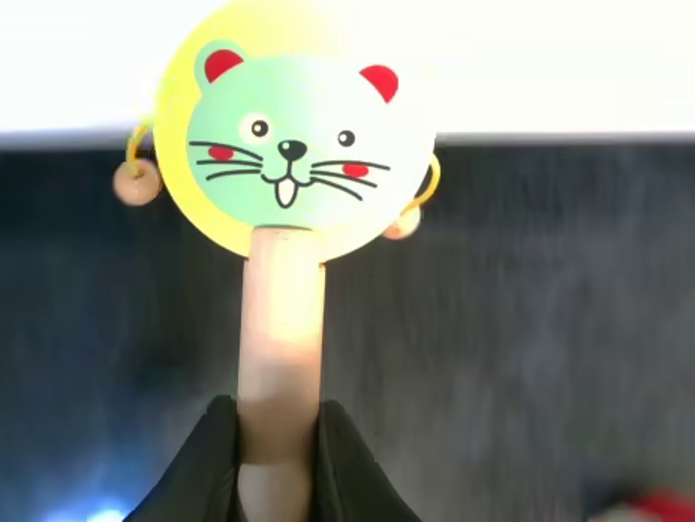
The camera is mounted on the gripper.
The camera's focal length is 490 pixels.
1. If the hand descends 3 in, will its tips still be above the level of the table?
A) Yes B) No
A
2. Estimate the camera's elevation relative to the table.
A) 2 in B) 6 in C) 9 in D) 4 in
C
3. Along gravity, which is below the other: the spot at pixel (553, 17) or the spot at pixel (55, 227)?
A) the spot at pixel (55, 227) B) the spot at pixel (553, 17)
A
